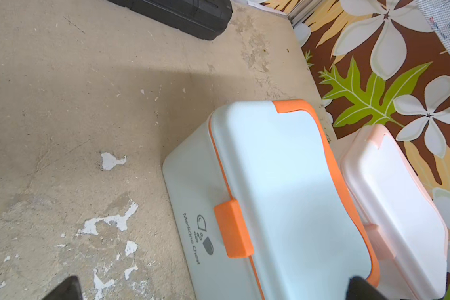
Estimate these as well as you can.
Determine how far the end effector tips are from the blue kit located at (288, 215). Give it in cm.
around 15.9 cm

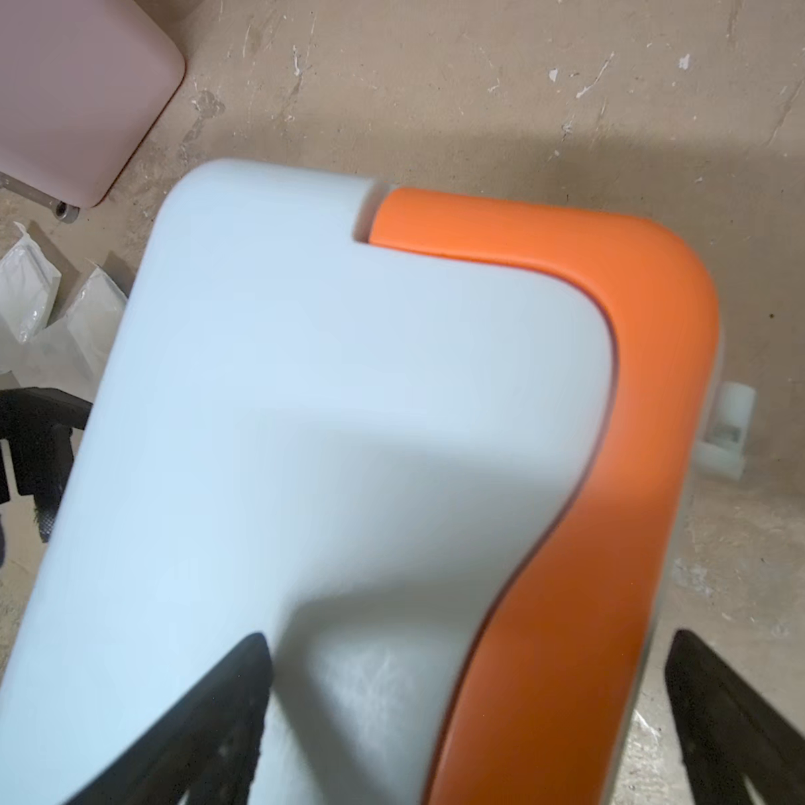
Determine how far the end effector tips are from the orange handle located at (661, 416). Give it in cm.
around 6.1 cm

